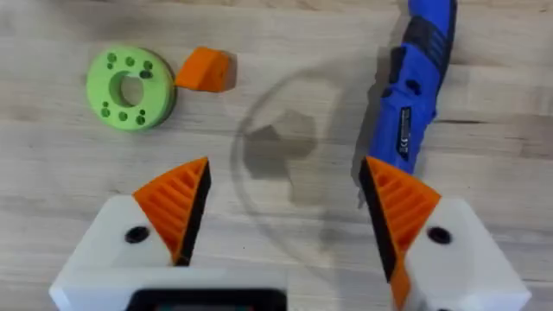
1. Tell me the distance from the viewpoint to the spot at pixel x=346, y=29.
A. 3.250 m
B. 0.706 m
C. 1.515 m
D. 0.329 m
D
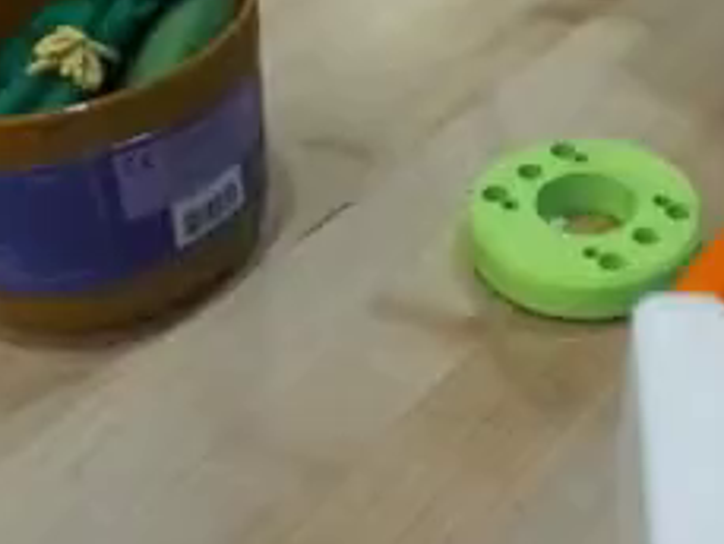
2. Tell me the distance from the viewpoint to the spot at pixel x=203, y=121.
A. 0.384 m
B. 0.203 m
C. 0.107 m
A
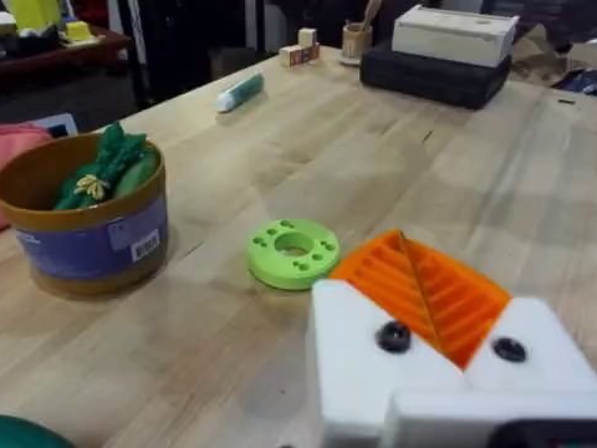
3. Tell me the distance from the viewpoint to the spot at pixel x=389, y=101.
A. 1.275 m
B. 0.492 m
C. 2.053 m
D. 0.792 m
D
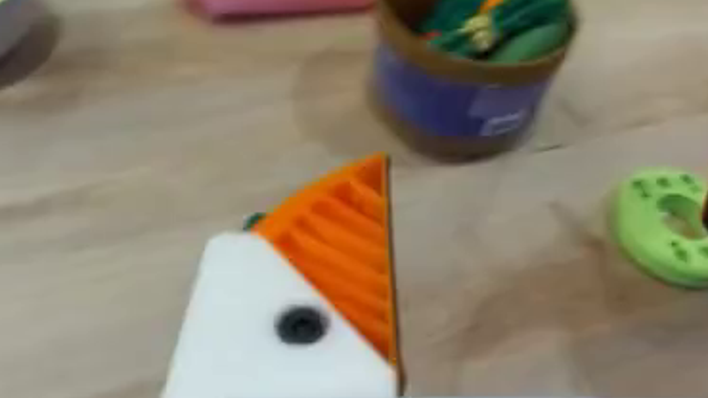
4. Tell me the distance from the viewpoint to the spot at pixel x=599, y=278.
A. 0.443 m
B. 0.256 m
A
